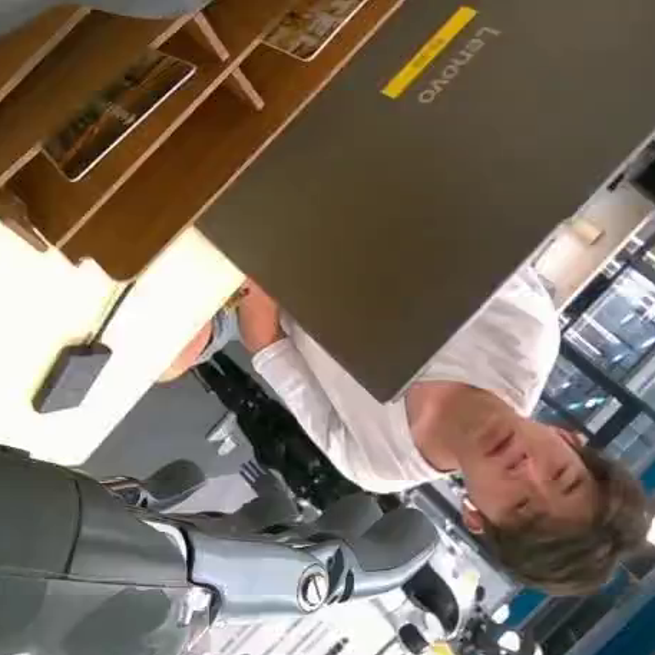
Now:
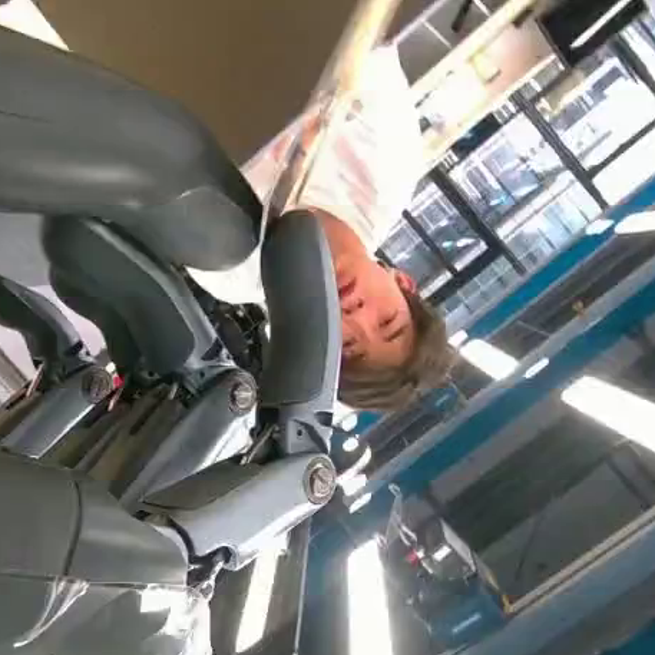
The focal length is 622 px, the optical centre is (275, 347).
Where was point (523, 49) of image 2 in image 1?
[623, 209]
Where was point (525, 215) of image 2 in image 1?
[654, 367]
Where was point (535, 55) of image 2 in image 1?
[637, 213]
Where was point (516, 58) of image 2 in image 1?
[617, 218]
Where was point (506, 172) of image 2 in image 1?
[623, 326]
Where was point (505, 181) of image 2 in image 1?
[624, 335]
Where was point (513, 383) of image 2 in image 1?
out of view
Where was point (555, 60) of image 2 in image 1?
out of view
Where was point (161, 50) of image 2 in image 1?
[332, 261]
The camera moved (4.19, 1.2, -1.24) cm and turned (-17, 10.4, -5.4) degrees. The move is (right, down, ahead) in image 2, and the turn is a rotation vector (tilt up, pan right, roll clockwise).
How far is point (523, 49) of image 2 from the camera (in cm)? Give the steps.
In image 1: (623, 209)
Lens distortion: small
Without the rotation = (623, 209) rotated by (17, -10.4, 5.4) degrees = (534, 48)
Parallax in x = 534 - 523 = 11 px
Pixels from centre = 534 - 275 = 259 px
Depth = (focal length · move right - pixels from centre · move ahead) / parallax = (622 · 4.19 - 259 · (-1.24)) / 11 = (2606.18 - (-321.16)) / 11 = 2927.34 / 11 = 266.1 cm
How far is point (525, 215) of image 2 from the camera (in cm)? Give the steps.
In image 1: (654, 367)
Lens distortion: small
Without the rotation = (654, 367) rotated by (17, -10.4, 5.4) degrees = (525, 214)
Parallax in y = 214 - 215 = -1 px, too small to triangulate
Depth ≈ 570.9 cm
